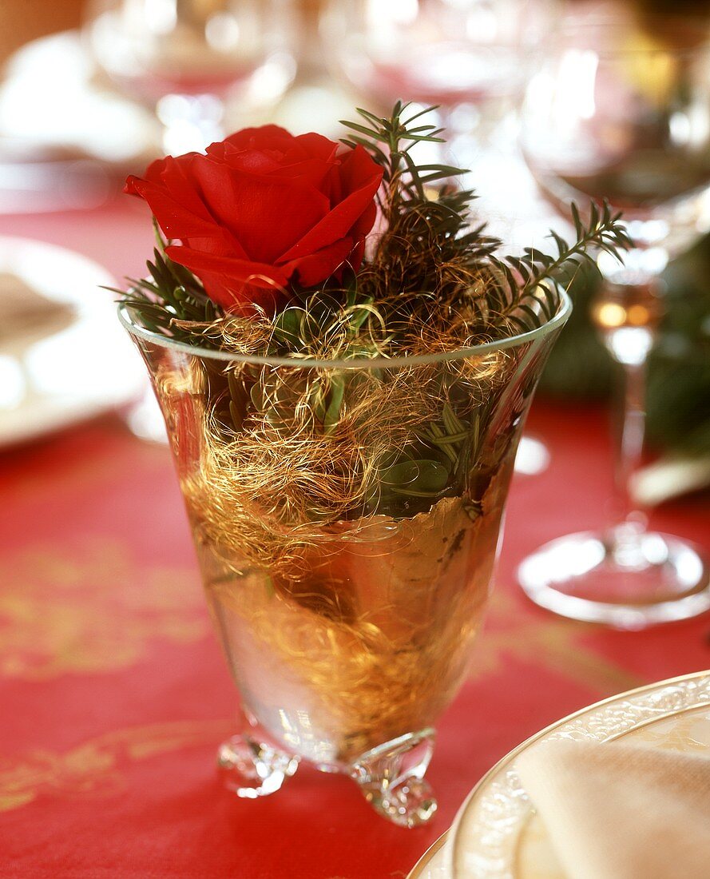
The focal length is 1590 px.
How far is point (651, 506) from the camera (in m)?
0.550
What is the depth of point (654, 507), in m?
0.550
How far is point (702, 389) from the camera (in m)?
0.564
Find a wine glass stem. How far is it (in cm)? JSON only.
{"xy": [631, 355], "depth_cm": 49.3}
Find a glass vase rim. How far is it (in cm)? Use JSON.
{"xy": [353, 361], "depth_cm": 32.1}
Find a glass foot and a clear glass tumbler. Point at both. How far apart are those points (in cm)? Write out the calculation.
Glass foot: pixel (399, 779), depth ~ 37.6 cm
Clear glass tumbler: pixel (343, 543), depth ~ 34.1 cm
Gap across the image ~ 5.9 cm
Depth gap = 37.6 - 34.1 = 3.5 cm
Straight-line distance = sqrt(gap across the image**2 + depth gap**2) = sqrt(5.9**2 + 3.5**2) = 6.9 cm
